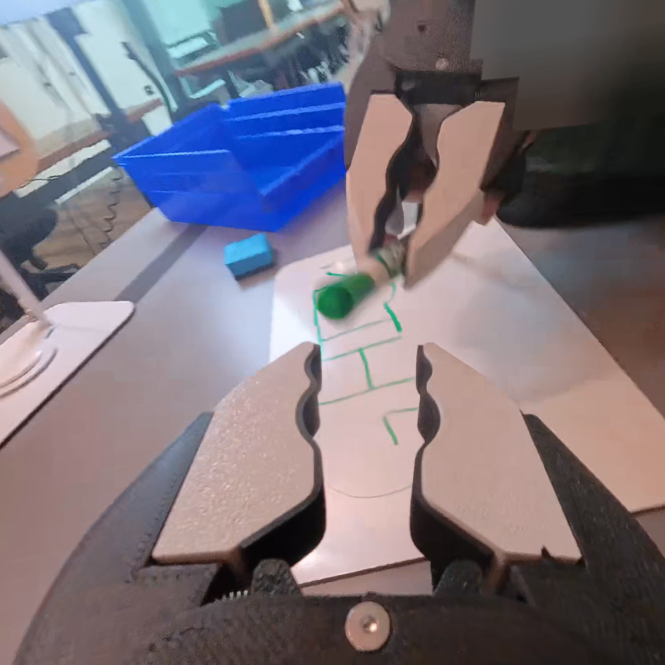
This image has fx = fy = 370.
(1) Which would the camera see as farther away: the spot at (201,369) or the spot at (262,386)?
[1] the spot at (262,386)
[2] the spot at (201,369)
Solution: 2
(2) Please tell me the depth of the spot at (89,461) as seen from the camera.
[1] 11.5 inches
[2] 6.6 inches
Solution: 1
(3) Tell me the distance from the viewpoint to the spot at (420,123).
[1] 8.4 inches
[2] 16.6 inches
Solution: 1
(4) How far back from the lens is the spot at (440,18)?
[1] 4.0 inches
[2] 7.6 inches
Solution: 2
